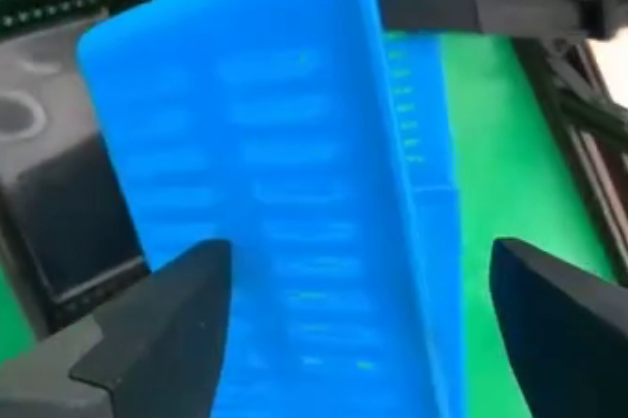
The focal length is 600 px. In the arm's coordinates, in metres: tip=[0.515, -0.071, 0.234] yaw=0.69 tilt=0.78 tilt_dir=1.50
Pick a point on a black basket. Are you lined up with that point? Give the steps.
Black basket: pixel (25, 124)
Spot straight below the gripper: (318, 270)
Gap right in the image: about -0.027 m
Gap up in the image: about 0.071 m
Image right, in the arm's axes = (cos(yaw), sin(yaw)) = (cos(0.69), sin(0.69)) = (0.771, 0.637)
Image up, in the arm's axes = (-sin(yaw), cos(yaw)) = (-0.637, 0.771)
Move = gap right * image right + gap up * image up = -0.027 * (0.771, 0.637) + 0.071 * (-0.637, 0.771) = (-0.066, 0.038) m
Target = tip + move = (0.515, -0.071) + (-0.066, 0.038) = (0.449, -0.033) m
Distance to move = sqrt((-0.066)^2 + 0.038^2) = 0.076 m
Lined up (within 0.02 m)? 0.076 >= 0.02, so no
